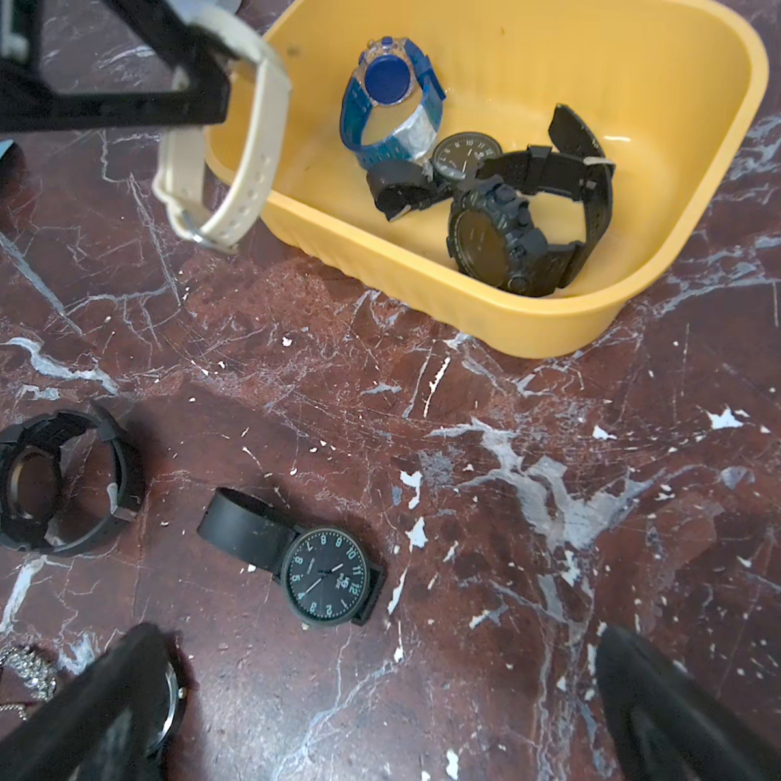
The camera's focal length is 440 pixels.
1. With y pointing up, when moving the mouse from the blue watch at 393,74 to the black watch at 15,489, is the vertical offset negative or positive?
Negative
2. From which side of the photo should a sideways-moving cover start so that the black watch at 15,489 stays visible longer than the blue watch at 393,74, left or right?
Right
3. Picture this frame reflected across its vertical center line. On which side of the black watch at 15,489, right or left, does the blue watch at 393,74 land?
Left
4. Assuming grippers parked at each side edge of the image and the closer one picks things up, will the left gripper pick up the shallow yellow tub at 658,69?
No
